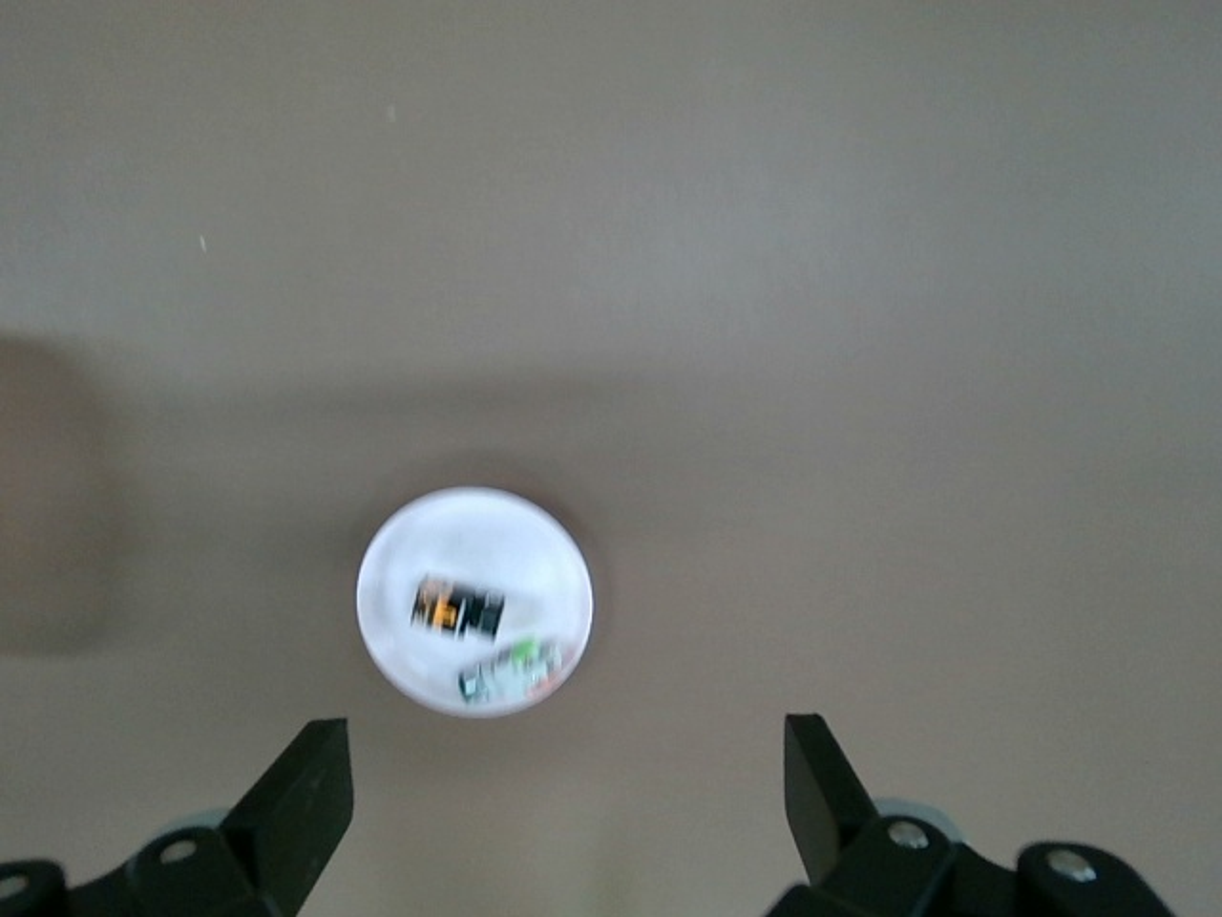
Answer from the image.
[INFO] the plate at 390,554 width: 18.6 cm.
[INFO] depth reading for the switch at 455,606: 56.3 cm.
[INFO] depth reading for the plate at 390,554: 58.1 cm.
